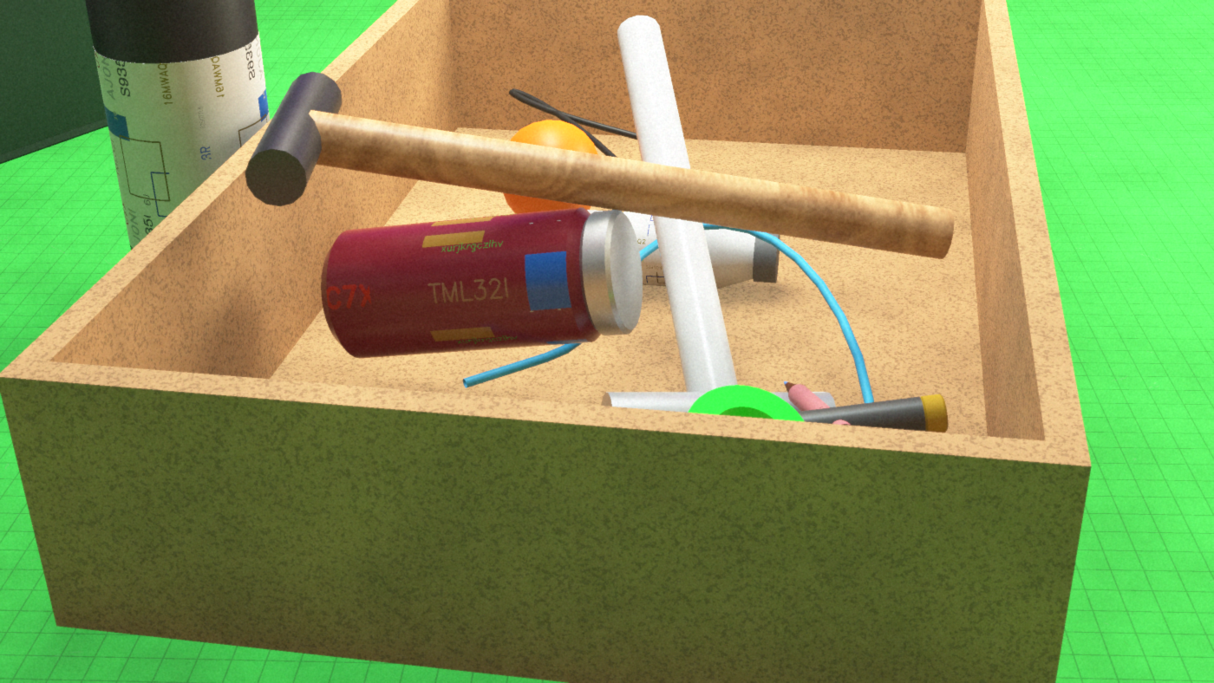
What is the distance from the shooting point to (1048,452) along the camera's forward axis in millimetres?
514

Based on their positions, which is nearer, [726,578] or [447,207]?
[726,578]

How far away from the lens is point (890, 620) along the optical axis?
1.807 feet

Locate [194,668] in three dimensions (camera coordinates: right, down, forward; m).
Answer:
(-0.165, 0.131, 0.604)

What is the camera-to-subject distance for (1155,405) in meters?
0.770

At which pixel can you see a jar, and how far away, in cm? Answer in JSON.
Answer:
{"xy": [483, 282], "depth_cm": 71.0}

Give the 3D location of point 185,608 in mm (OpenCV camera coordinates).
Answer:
(-171, 108, 611)

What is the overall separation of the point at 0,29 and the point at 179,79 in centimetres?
30.7

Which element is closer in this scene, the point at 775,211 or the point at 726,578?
the point at 726,578

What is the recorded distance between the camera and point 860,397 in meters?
0.776

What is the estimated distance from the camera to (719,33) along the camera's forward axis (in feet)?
3.478

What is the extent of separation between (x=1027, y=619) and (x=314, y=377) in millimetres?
411

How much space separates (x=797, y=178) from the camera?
103.4cm

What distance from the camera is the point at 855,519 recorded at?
0.533 metres

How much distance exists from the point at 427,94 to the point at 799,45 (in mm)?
261

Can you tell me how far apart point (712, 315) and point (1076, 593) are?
0.707 feet

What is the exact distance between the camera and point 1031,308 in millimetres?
607

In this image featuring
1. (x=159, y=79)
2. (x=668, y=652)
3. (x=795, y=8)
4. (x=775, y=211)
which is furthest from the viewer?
(x=795, y=8)
